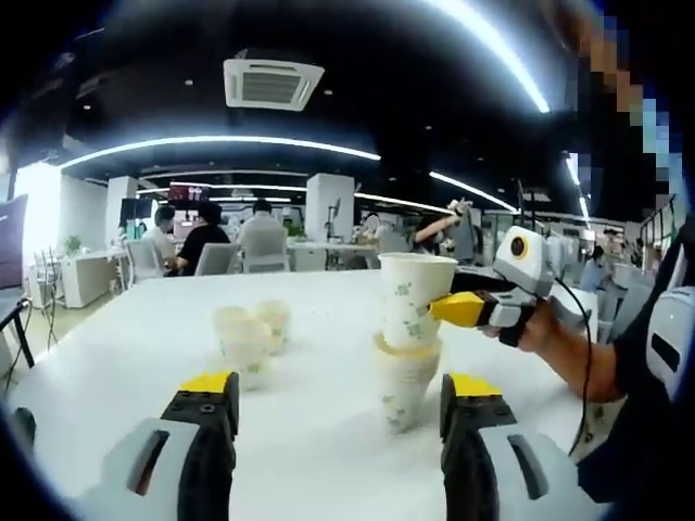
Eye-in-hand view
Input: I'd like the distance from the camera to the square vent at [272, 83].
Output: Approximately 1.68 metres
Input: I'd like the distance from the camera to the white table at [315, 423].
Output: Approximately 0.22 metres
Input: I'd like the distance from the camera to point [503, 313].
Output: Approximately 0.17 metres
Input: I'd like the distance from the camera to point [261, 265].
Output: Approximately 2.40 metres
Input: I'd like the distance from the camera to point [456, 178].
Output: Approximately 4.55 metres
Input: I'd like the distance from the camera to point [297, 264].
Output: Approximately 2.98 metres
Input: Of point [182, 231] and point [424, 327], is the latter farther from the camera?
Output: No
